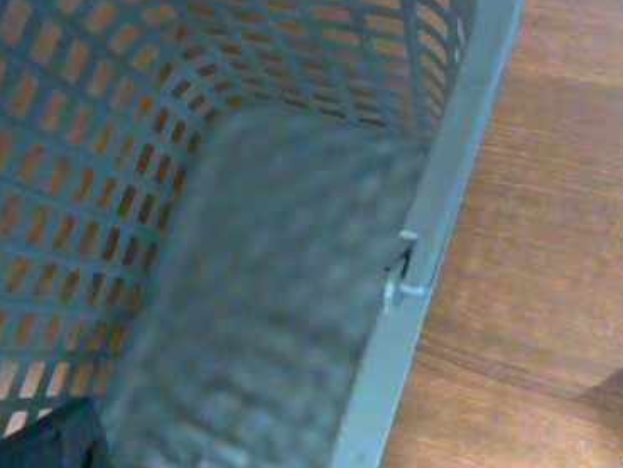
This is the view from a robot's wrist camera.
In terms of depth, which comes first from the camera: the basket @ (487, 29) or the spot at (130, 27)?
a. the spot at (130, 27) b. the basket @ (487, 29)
b. the basket @ (487, 29)

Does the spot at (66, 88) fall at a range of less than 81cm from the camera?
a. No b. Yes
b. Yes

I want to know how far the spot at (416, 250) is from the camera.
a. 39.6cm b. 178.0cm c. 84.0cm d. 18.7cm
d. 18.7cm

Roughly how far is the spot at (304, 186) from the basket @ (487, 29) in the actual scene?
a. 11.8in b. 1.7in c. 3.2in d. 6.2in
a. 11.8in

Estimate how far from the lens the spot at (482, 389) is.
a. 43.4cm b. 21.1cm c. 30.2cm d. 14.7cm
a. 43.4cm

